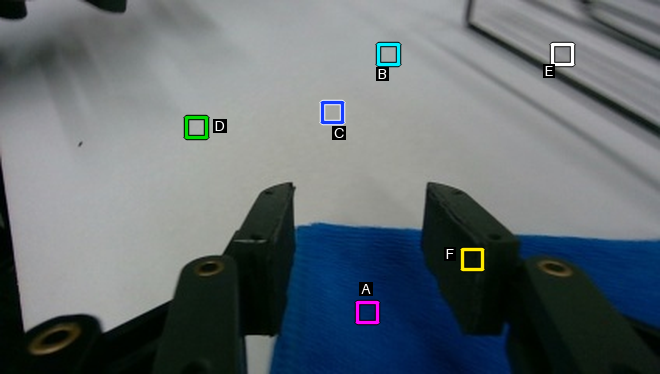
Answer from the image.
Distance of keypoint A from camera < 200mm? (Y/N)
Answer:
Y
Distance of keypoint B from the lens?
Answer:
222mm
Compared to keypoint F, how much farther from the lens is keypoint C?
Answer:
129mm
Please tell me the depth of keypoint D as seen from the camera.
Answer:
211mm
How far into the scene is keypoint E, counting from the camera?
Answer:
202mm
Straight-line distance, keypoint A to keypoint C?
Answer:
116mm
